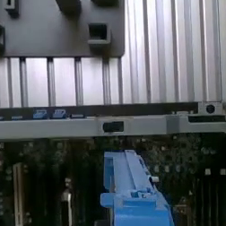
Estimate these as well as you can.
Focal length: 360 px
which of the point at 63,178 and the point at 91,122 does the camera see from farther away
Tell me briefly.

The point at 63,178 is the more distant one.

Which is closer to where the photo was taken from, the point at 72,134 or the point at 45,65? Tell me briefly.

Looks like the point at 72,134.

Camera-to-point at 123,142 range? No need to be exact. Tell me briefly.

About 493 mm.

For this image, determine the depth of the point at 2,132. No need to be exact. Tell me briefly.

I'd say 336 mm.

Is the point at 204,2 in excess of 990 mm from the lens? Return a boolean.

False

